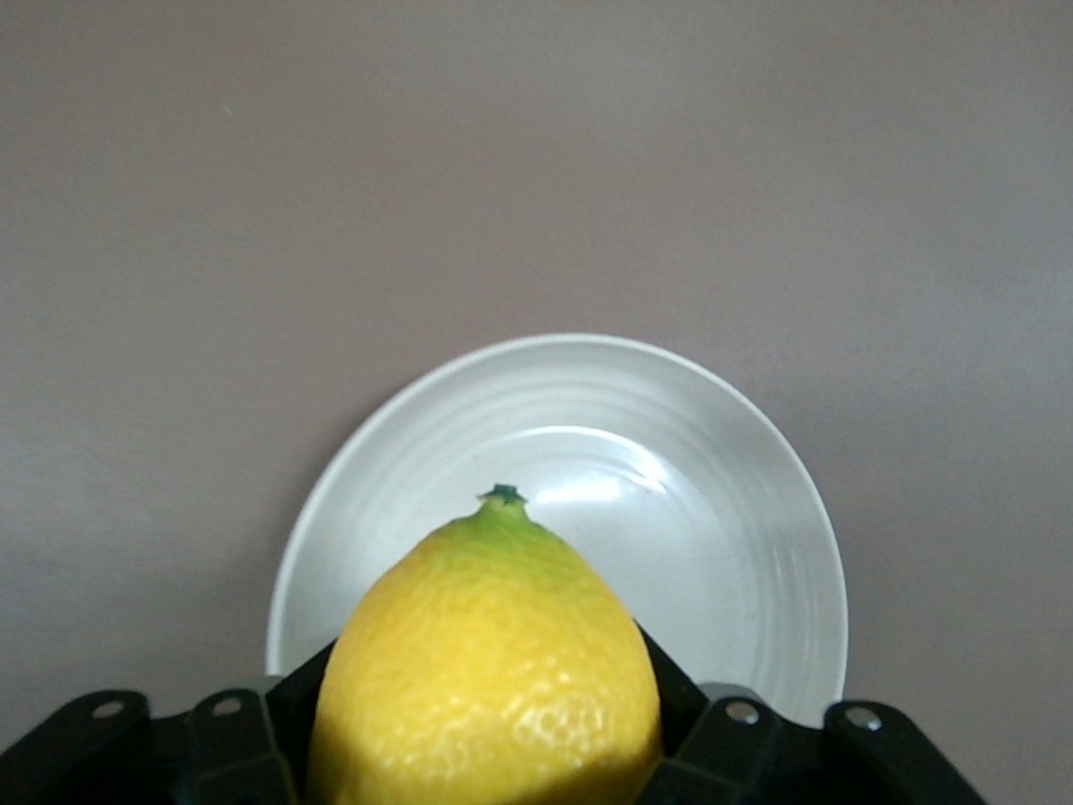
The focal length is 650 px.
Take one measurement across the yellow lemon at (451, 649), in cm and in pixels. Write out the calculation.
Actual size: about 5.6 cm
Endpoints: (332, 649), (646, 649)
Size in the image = 646 - 332 = 314 px
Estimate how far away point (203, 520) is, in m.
0.209
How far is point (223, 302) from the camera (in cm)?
21.8
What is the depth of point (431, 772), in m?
0.094
